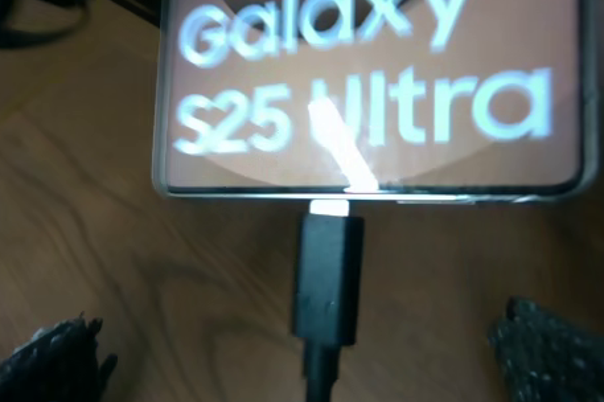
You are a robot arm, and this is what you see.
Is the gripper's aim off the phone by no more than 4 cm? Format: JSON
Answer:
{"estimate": false}
